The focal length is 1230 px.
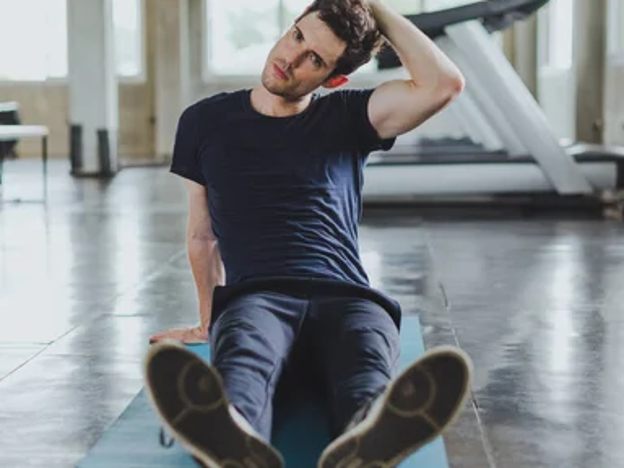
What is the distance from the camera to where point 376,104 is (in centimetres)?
289

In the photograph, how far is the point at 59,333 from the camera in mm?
4071

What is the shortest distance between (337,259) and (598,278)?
276 centimetres

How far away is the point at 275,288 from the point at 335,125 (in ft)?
1.36

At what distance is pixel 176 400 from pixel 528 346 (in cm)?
193

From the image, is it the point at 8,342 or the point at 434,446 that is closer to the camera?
the point at 434,446

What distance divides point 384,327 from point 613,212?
20.4ft

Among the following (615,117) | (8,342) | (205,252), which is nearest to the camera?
(205,252)

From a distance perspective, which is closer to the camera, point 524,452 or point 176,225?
point 524,452

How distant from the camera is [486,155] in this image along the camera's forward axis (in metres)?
9.22

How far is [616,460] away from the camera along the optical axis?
2.53m

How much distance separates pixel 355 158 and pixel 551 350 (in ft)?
3.76

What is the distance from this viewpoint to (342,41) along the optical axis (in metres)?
2.77

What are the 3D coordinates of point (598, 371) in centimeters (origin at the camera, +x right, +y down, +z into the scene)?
(80, 38, 345)

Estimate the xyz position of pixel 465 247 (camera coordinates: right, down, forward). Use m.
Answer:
(0.81, 0.07, 6.52)

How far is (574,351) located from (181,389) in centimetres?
192

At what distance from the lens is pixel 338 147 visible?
9.57 ft

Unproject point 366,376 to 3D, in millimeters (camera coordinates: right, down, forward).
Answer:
(108, 282, 2452)

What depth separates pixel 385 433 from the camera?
215 cm

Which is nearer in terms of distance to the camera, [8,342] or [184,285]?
[8,342]

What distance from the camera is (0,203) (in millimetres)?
9329

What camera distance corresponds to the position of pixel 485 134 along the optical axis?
36.1 ft

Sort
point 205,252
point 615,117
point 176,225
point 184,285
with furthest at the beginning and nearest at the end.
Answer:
point 615,117, point 176,225, point 184,285, point 205,252
